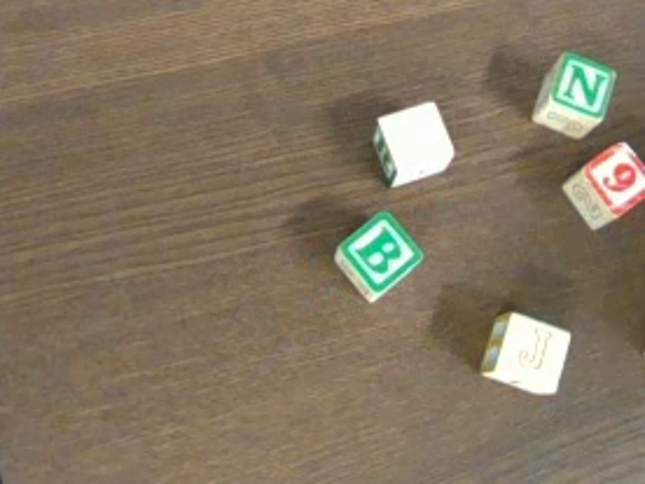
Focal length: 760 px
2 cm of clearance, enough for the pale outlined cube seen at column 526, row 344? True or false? False
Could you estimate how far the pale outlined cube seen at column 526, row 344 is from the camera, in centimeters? About 35.7 cm from the camera.
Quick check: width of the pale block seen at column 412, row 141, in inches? Best guess: 1.4 in.
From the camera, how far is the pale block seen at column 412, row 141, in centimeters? Somewhere near 37.7 cm.
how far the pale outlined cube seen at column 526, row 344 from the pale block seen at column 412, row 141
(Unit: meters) approx 0.113 m
